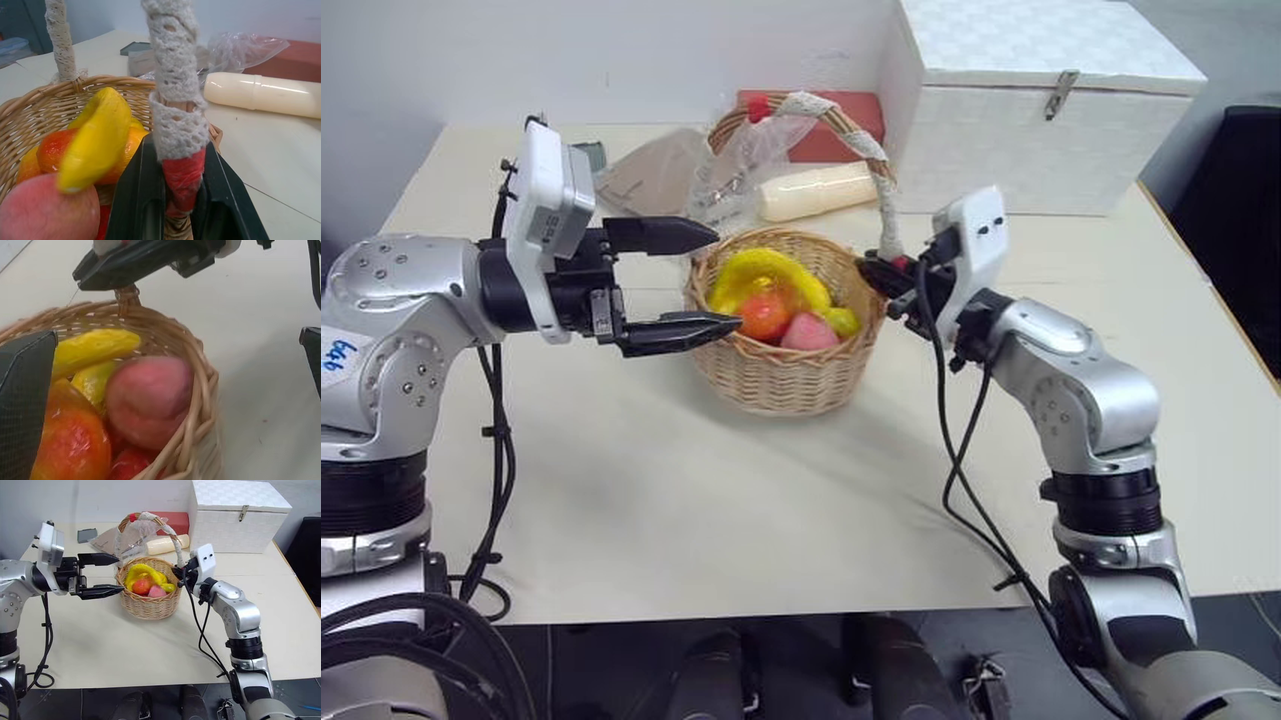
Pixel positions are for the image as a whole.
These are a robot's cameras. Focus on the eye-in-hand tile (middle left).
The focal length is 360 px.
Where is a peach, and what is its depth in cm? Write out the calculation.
Pixel: (147, 400)
Edge pixels: (149, 356), (149, 449)
Size in the image = 449 - 356 = 93 px
Real size ~ 5.9 cm
Distance = focal length * real size / size in the image = 360 * 5.9 / 93 = 22.8 cm
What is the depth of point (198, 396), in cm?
21.2
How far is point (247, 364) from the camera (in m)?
0.354
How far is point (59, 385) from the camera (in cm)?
24.1
